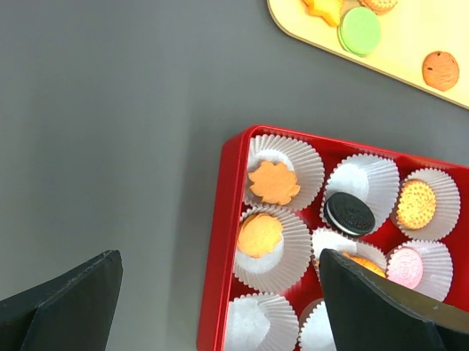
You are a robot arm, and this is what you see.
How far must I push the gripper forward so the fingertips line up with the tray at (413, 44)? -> 277 millimeters
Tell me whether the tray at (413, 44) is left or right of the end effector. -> right
